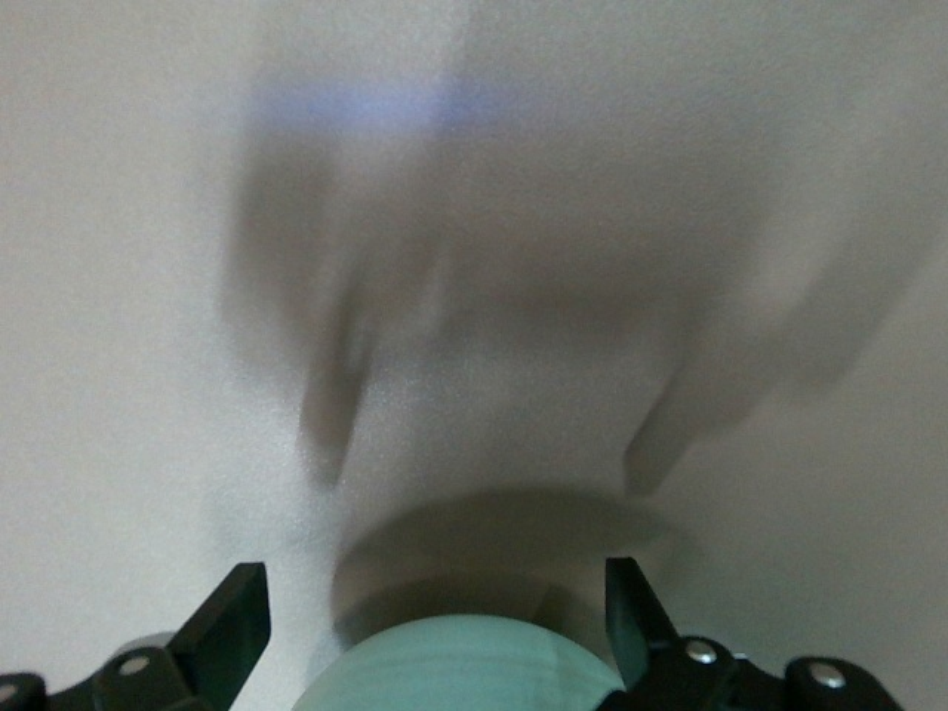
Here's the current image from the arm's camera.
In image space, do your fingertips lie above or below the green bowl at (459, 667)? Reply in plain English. In the picture, the fingertips are above the green bowl at (459, 667).
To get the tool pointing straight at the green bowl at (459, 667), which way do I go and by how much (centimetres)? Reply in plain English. That's 0.6 cm to the right and 1.9 cm down.
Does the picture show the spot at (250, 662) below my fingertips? Yes.
